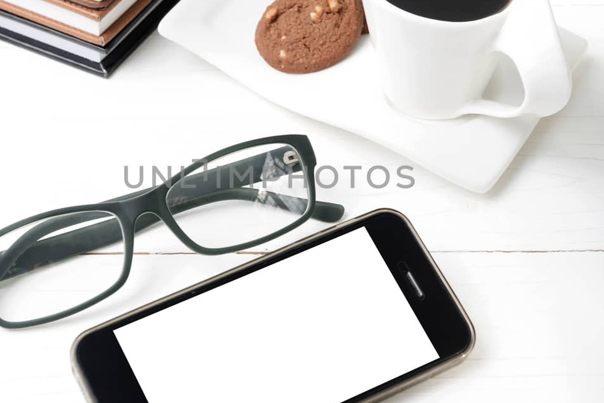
Prompt: How far from the white coffee mug at (x=469, y=45) is the chocolate chip cookie at (x=309, y=27)?
Response: Looks like 8.3cm.

Prompt: At what distance from the camera does the eyeglasses appear?
Response: Its depth is about 51.5cm.

Prompt: What's the length of the vector from the white square saucer at (x=349, y=79) to the eyeglasses at (x=113, y=223)?
Response: Close to 11.2cm.

